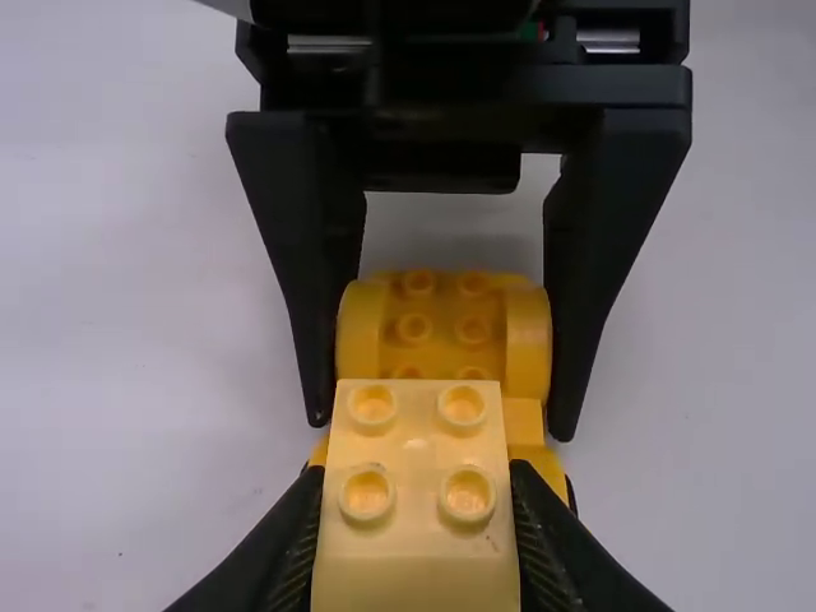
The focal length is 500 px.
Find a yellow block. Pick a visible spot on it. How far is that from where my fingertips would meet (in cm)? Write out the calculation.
Where the fingertips would meet: at (421, 491), depth ≈ 9.5 cm
Yellow block: at (417, 536), depth ≈ 7.8 cm
Ahead = object depth − fingertip depth = 7.8 − 9.5 = -1.7 cm
Right of the fingertips ≈ -0.1 cm
Down from the fingertips ≈ 0.1 cm
Total distance = √(ahead² + right² + down²) = √((-1.7)² + (-0.1)² + 0.1²) = 1.7 cm
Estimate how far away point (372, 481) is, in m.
0.084
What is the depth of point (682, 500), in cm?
13.0
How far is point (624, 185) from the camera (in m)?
0.102
